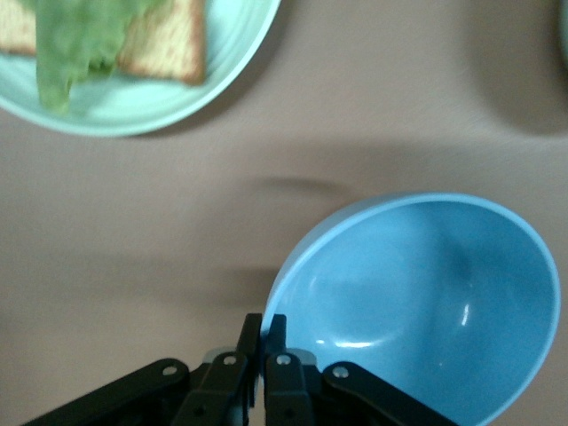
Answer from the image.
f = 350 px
Question: Which is closest to the camera between the point at (422,266) and the point at (459,114)? Tell me briefly.
Answer: Pretty sure it's the point at (422,266).

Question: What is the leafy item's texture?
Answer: ruffled and wrinkled

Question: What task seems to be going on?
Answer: gripping a blue bowl by its rim

Question: Could you estimate how far the point at (436,59) is from the camera? Tell me briefly.
Answer: About 200 millimetres.

Question: Taking 300 millimetres as the threshold, is the point at (321,241) beyond it from the camera?
Answer: nope

Question: Which is further off, the sky-blue bowl near (426,293) or the point at (85,309)? Tell me briefly.
Answer: Probably the point at (85,309).

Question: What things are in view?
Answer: blue bowl, pale green plate, bread, lettuce, black gripper

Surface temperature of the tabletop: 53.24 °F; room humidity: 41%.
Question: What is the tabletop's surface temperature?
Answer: 53.24 °F

